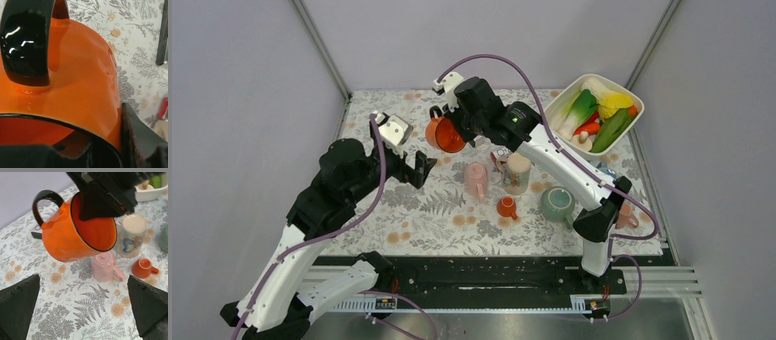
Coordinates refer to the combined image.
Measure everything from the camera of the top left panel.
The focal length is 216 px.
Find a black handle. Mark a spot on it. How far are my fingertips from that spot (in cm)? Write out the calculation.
Where the fingertips would meet: pixel (113, 107), depth ≈ 14.9 cm
Black handle: pixel (27, 34), depth ≈ 6.6 cm
Forward = object depth - fingertip depth = 6.6 - 14.9 = -8.3 cm
Right of the fingertips ≈ -2.6 cm
Down from the fingertips ≈ -3.3 cm
Total distance = sqrt(forward^2 + right^2 + down^2) = sqrt((-8.3)^2 + (-2.6)^2 + (-3.3)^2) = 9.3 cm
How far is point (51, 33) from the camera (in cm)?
11.3
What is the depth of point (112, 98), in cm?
11.0
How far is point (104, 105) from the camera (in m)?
0.099
